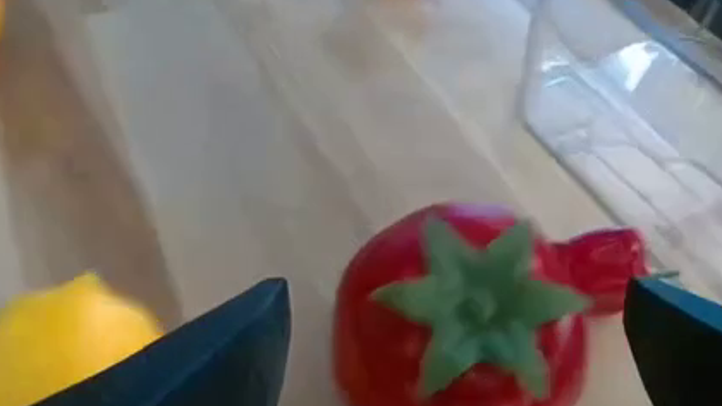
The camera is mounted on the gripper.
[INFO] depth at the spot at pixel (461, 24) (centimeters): 30.4
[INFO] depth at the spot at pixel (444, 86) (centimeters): 27.1
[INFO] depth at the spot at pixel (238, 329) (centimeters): 8.2
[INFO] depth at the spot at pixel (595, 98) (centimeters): 27.1
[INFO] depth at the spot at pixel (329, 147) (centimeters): 24.3
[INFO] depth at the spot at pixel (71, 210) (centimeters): 21.8
